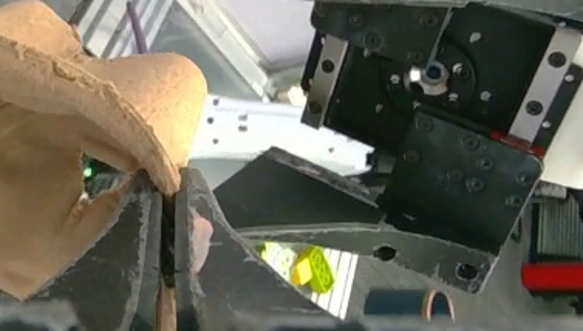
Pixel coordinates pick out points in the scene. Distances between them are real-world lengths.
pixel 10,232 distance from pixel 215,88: 699 millimeters
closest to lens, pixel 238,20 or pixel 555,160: Pixel 555,160
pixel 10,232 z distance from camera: 157 millimeters
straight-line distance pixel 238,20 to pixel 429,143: 647 millimeters
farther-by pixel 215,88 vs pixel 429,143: 570 millimeters
